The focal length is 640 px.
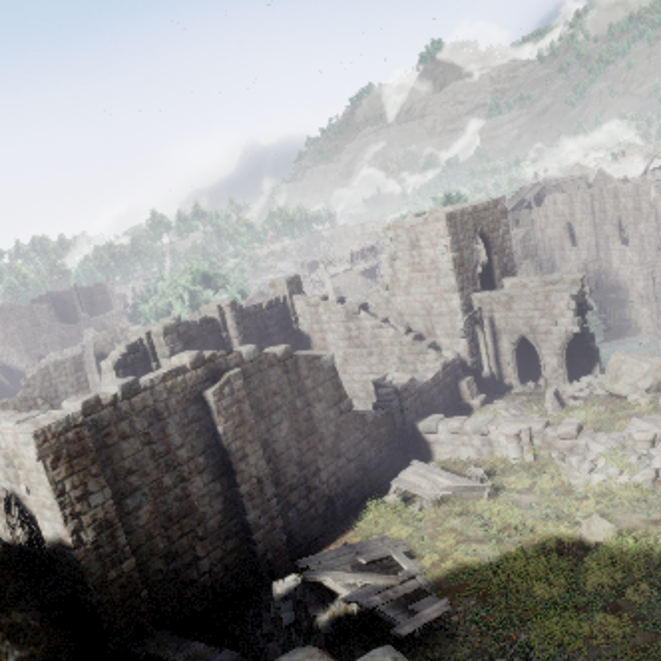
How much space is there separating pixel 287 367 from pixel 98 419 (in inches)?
275

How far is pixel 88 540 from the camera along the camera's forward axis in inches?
599

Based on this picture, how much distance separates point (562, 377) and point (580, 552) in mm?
16936

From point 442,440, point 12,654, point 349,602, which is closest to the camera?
point 12,654

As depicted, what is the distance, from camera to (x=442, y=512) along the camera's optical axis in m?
21.0

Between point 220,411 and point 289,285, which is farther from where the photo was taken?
point 289,285

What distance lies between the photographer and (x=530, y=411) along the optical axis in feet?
93.0

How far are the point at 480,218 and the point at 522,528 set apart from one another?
21.2 metres

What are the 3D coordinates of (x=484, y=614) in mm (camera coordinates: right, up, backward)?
(3818, -7031, -14859)

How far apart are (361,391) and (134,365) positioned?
468 inches

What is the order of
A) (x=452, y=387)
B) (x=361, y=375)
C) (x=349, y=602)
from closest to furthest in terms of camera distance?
(x=349, y=602) < (x=452, y=387) < (x=361, y=375)

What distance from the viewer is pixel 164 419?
1752 centimetres

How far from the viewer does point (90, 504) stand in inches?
604

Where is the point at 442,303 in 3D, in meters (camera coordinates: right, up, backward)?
(6.25, 1.30, -34.95)

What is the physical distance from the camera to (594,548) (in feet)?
53.4

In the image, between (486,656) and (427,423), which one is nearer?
(486,656)

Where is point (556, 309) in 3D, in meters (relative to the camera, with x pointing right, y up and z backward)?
(11.29, 0.90, -31.27)

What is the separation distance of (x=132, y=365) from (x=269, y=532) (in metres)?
11.4

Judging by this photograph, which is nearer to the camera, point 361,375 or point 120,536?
point 120,536

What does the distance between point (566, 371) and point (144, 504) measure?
22956 millimetres

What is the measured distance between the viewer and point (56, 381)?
143 ft

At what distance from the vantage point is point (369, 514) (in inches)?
889

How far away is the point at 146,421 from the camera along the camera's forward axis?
17085 millimetres
